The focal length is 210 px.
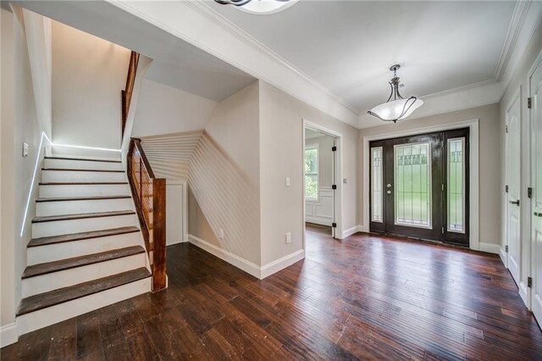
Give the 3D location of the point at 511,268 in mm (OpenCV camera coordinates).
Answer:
(2903, 1056, 2492)

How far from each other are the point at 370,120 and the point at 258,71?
120 inches

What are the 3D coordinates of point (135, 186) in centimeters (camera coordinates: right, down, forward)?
(-189, 9, 290)

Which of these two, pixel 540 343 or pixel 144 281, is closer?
pixel 540 343

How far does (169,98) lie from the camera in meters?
2.80

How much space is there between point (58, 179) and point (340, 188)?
14.7 ft

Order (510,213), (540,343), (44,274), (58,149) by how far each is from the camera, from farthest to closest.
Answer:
(58,149) > (510,213) > (44,274) > (540,343)

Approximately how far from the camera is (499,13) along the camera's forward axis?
1.89m

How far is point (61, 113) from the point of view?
138 inches

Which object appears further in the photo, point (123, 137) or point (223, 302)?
point (123, 137)

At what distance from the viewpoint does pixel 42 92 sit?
2576mm

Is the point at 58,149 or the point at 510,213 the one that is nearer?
the point at 510,213

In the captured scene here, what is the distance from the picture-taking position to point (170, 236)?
3.78m

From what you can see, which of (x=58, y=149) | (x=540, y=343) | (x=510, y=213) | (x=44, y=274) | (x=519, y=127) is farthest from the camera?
(x=58, y=149)

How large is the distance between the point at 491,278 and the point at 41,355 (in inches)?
168

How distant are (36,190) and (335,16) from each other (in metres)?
3.72

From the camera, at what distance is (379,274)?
2.58 m

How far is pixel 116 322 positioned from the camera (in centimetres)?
172

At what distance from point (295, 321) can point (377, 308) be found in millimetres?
783

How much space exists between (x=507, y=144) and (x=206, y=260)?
14.5ft

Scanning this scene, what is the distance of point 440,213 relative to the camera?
12.4 feet

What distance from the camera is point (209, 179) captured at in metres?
3.37

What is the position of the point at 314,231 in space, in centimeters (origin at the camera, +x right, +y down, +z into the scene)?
(100, 117, 474)
